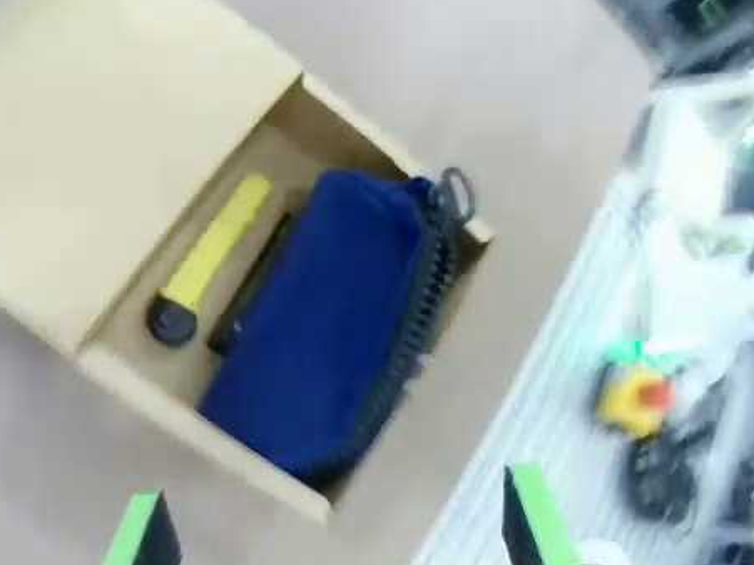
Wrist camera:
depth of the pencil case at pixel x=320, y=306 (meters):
0.38
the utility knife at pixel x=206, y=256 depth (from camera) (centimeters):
42
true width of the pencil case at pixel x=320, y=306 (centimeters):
11
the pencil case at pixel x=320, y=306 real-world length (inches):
8
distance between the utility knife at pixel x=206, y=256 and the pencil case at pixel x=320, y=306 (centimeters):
10
